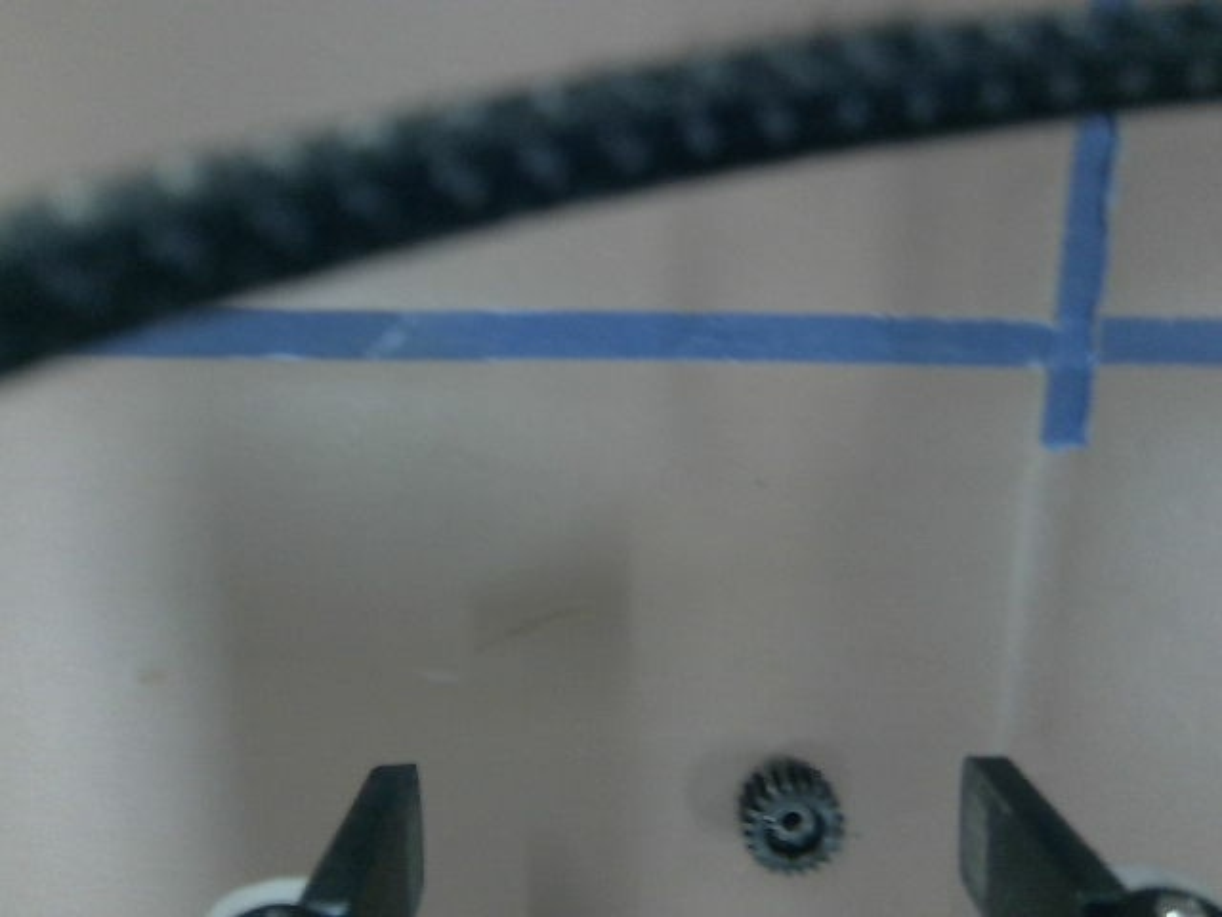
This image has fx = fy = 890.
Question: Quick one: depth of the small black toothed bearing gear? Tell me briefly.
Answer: 19.4 cm.

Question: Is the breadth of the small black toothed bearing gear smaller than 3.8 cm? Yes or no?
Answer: Yes.

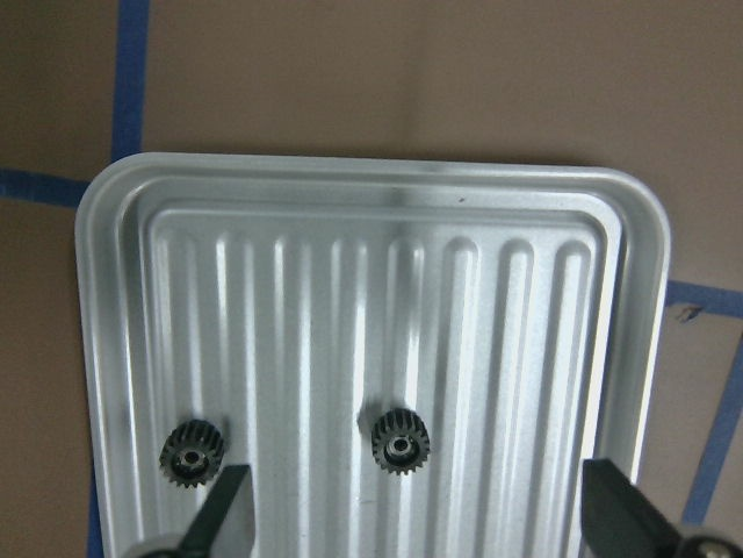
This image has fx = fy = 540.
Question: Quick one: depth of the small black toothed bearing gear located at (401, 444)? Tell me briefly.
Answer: 19.9 cm.

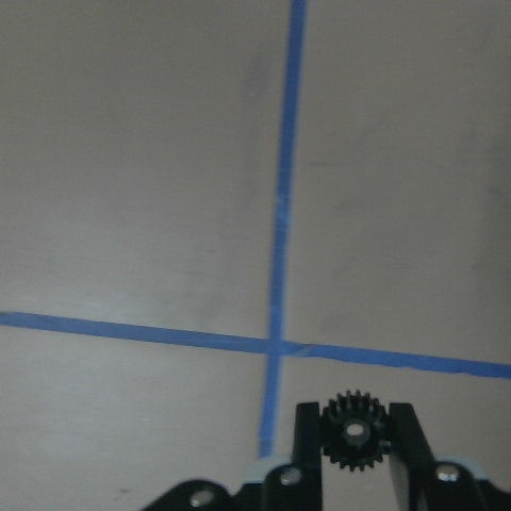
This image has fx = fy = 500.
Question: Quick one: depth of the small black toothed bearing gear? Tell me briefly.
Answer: 14.4 cm.

